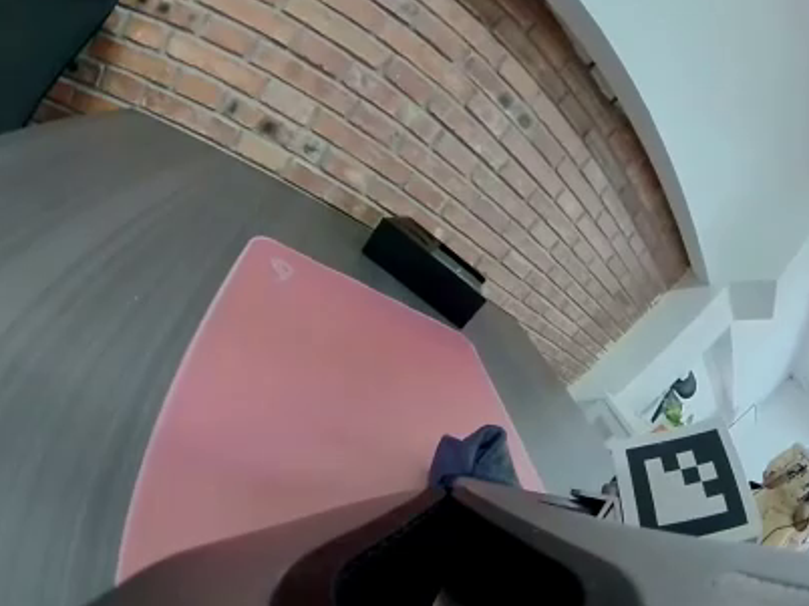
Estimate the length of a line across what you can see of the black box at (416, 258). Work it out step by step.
Actual span: about 24.2 cm
Endpoints: (377, 228), (477, 306)
Apparent span = sqrt((477 - 377)^2 + (306 - 228)^2) = 127 px
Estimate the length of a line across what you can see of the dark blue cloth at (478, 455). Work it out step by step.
Actual span: about 6.0 cm
Endpoints: (432, 457), (509, 455)
Apparent span = sqrt((509 - 432)^2 + (457 - 455)^2) = 77 px
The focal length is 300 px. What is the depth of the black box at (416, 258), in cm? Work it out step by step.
Distance = focal length * actual span / apparent span = 300 * 24.2 / 127 = 57.2 cm
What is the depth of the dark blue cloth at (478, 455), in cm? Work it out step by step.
Distance = focal length * actual span / apparent span = 300 * 6.0 / 77 = 23.4 cm
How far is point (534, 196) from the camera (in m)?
0.773
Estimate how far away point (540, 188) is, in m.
0.761
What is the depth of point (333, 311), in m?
0.352
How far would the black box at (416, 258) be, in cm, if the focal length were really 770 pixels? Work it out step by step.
Distance = focal length * actual span / apparent span = 770 * 24.2 / 127 = 146.7 cm
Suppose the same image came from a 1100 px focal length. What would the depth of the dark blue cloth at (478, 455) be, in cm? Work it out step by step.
Distance = focal length * actual span / apparent span = 1100 * 6.0 / 77 = 85.7 cm
